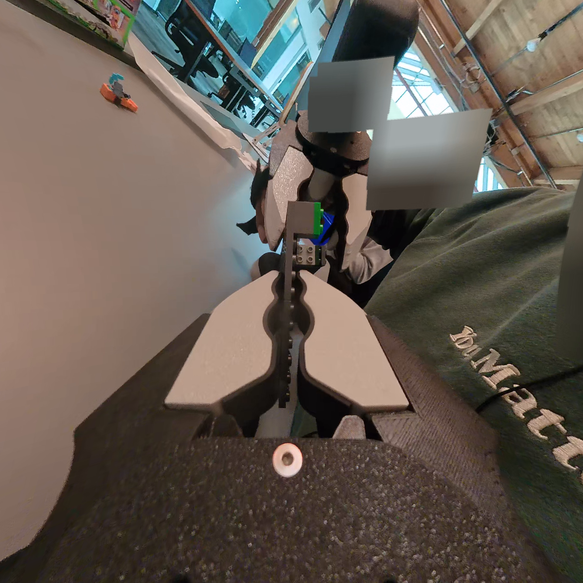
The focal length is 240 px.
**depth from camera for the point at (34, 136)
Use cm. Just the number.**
20.8

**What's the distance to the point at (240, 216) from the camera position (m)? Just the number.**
0.428

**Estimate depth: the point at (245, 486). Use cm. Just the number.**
4.5

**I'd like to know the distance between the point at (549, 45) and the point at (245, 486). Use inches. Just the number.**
198.5

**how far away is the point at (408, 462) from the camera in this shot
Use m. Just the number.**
0.049

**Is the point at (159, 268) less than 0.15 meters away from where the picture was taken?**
no

